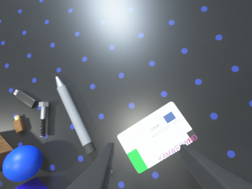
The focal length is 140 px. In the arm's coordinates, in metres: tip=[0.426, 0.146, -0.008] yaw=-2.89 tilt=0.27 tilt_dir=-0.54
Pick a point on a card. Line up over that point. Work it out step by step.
Card: at (156, 137)
Spot straight below the gripper: (148, 142)
Error right in the image: about 0.010 m
Error up in the image: about 0.007 m
Image right, in the arm's axes = (cos(yaw), sin(yaw)) = (cos(-2.89), sin(-2.89)) = (-0.969, -0.249)
Image up, in the arm's axes = (-sin(yaw), cos(yaw)) = (0.249, -0.969)
Move = error right * image right + error up * image up = 0.010 * (-0.969, -0.249) + 0.007 * (0.249, -0.969) = (-0.008, -0.009) m
New position = tip + move = (0.426, 0.146) + (-0.008, -0.009) = (0.418, 0.137) m
Distance to move = sqrt((-0.008)^2 + (-0.009)^2) = 0.012 m
Already lined up (within 0.02 m)? 0.012 < 0.02, so yes
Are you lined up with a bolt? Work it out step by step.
Bolt: at (43, 117)
Spot straight below the gripper: (148, 142)
Error right in the image: about -0.149 m
Error up in the image: about 0.028 m
Image right, in the arm's axes = (cos(yaw), sin(yaw)) = (cos(-2.89), sin(-2.89)) = (-0.969, -0.249)
Image up, in the arm's axes = (-sin(yaw), cos(yaw)) = (0.249, -0.969)
Move = error right * image right + error up * image up = -0.149 * (-0.969, -0.249) + 0.028 * (0.249, -0.969) = (0.151, 0.010) m
New position = tip + move = (0.426, 0.146) + (0.151, 0.010) = (0.577, 0.156) m
Distance to move = sqrt(0.151^2 + 0.010^2) = 0.151 m
Lined up (within 0.02 m)? 0.151 >= 0.02, so no
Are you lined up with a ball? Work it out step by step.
Ball: at (22, 163)
Spot straight below the gripper: (148, 142)
Error right in the image: about -0.148 m
Error up in the image: about -0.026 m
Image right, in the arm's axes = (cos(yaw), sin(yaw)) = (cos(-2.89), sin(-2.89)) = (-0.969, -0.249)
Image up, in the arm's axes = (-sin(yaw), cos(yaw)) = (0.249, -0.969)
Move = error right * image right + error up * image up = -0.148 * (-0.969, -0.249) + (-0.026) * (0.249, -0.969) = (0.137, 0.062) m
New position = tip + move = (0.426, 0.146) + (0.137, 0.062) = (0.563, 0.208) m
Distance to move = sqrt(0.137^2 + 0.062^2) = 0.150 m
Lined up (within 0.02 m)? 0.150 >= 0.02, so no
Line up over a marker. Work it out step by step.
Marker: at (74, 117)
Spot straight below the gripper: (148, 142)
Error right in the image: about -0.098 m
Error up in the image: about 0.029 m
Image right, in the arm's axes = (cos(yaw), sin(yaw)) = (cos(-2.89), sin(-2.89)) = (-0.969, -0.249)
Image up, in the arm's axes = (-sin(yaw), cos(yaw)) = (0.249, -0.969)
Move = error right * image right + error up * image up = -0.098 * (-0.969, -0.249) + 0.029 * (0.249, -0.969) = (0.102, -0.004) m
New position = tip + move = (0.426, 0.146) + (0.102, -0.004) = (0.528, 0.142) m
Distance to move = sqrt(0.102^2 + (-0.004)^2) = 0.102 m
Already lined up (within 0.02 m)? 0.102 >= 0.02, so no
